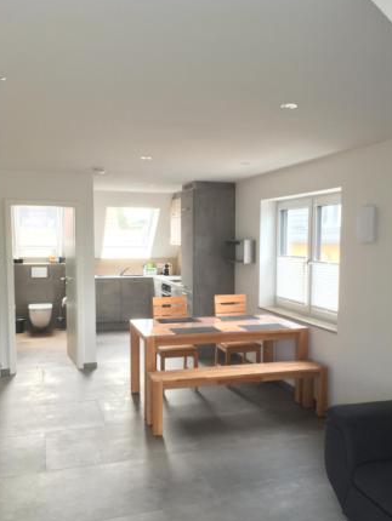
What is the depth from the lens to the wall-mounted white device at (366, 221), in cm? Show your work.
Edge pixels: (367, 204), (367, 244)
Real size across the view: about 30.8 cm
Apparent size = 244 - 204 = 40 px
Focal length: about 510 px
Depth = focal length * real size / apparent size = 510 * 30.8 / 40 = 392.7 cm
